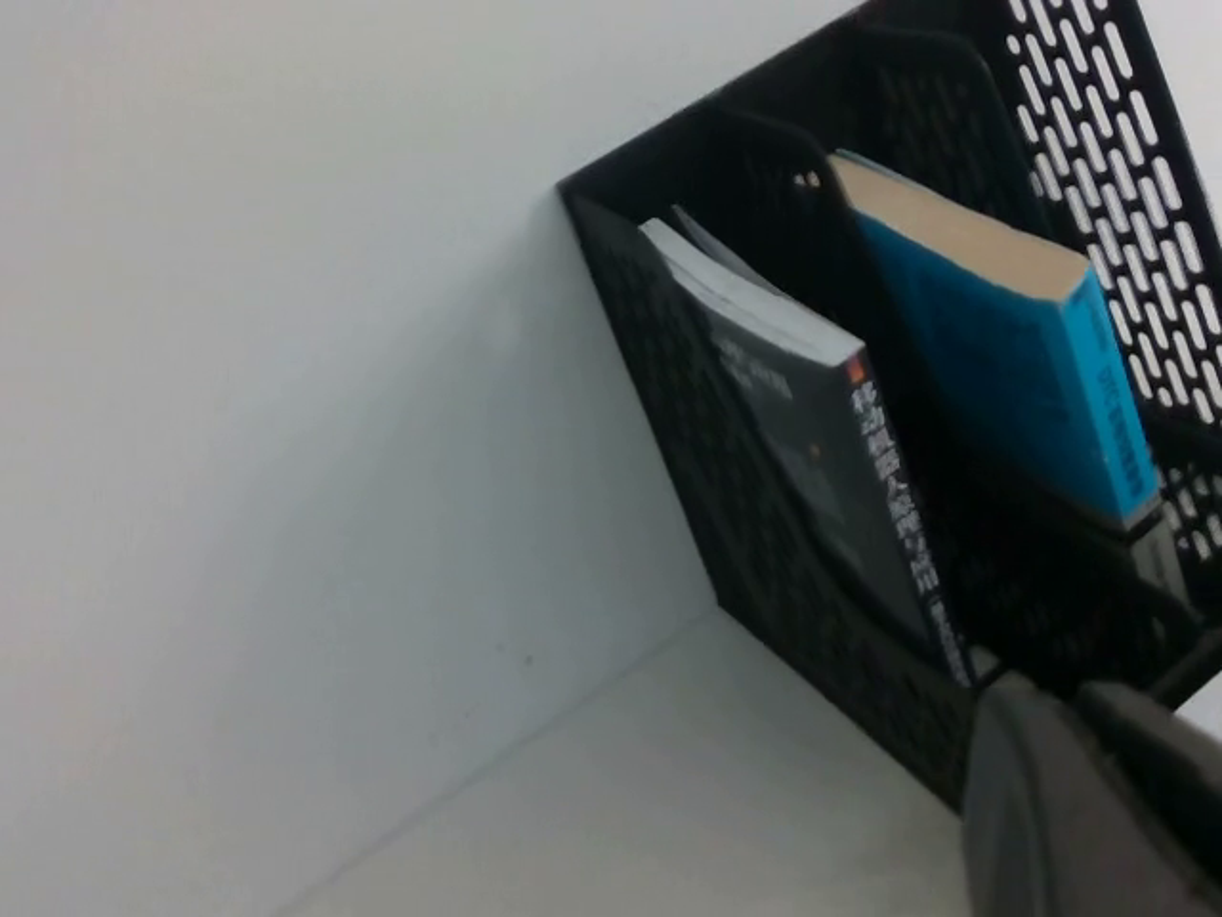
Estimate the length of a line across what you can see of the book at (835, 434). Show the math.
True span: about 18.5 cm
Edge pixels: (747, 278), (973, 677)
Span in pixels = sqrt((973 - 747)^2 + (677 - 278)^2) = 459 px
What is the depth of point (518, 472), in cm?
59.2
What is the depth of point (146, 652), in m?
0.525
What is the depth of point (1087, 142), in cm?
57.2
